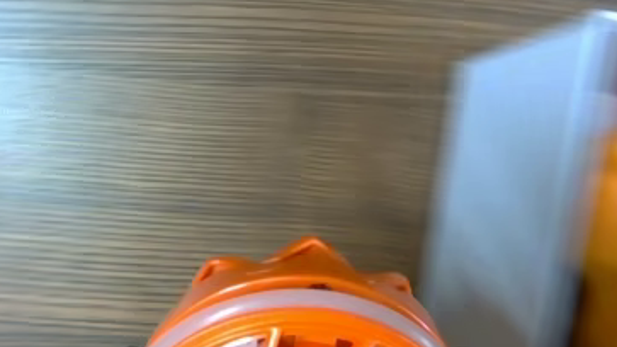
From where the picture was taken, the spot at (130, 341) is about 216 mm away.
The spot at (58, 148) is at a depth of 210 mm.
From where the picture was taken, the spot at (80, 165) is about 211 mm away.
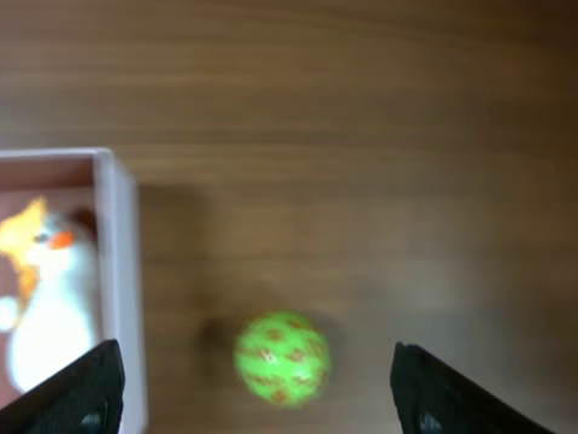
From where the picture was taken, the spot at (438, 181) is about 374 mm away.
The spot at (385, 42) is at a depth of 384 mm.
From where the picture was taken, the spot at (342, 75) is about 369 mm away.
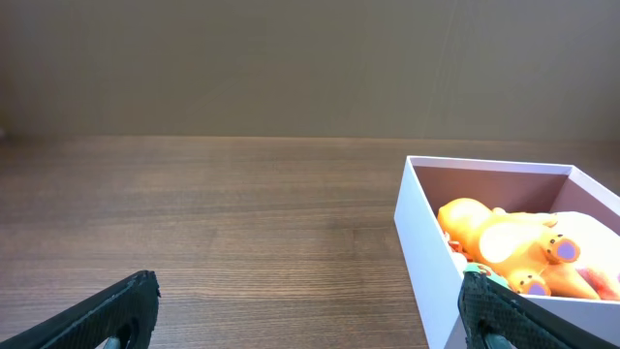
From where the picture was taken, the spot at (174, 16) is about 512 mm away.
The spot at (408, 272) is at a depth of 329 mm.
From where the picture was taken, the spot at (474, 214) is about 323 mm away.
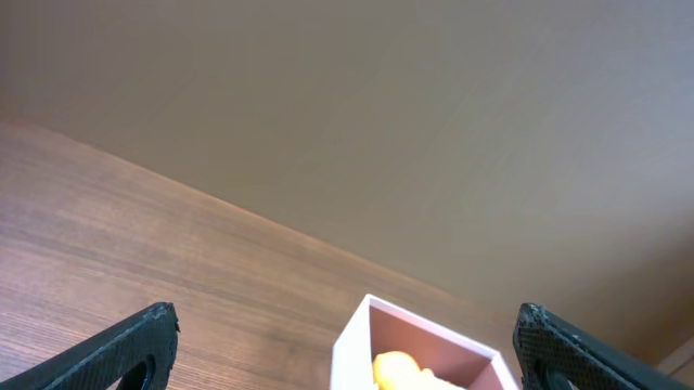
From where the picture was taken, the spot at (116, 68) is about 545 mm away.
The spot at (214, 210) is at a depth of 595 mm.
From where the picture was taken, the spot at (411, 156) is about 631 mm away.
